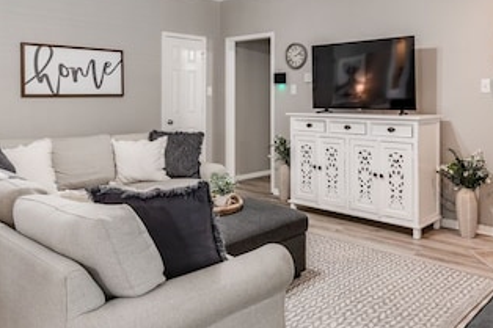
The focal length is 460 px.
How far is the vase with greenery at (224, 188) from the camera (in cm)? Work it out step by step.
Edges: (222, 171), (222, 205)
Actual size ≈ 23.5 cm
Apparent size = 205 - 171 = 34 px
Distance = focal length * actual size / apparent size = 460 * 23.5 / 34 = 317.9 cm
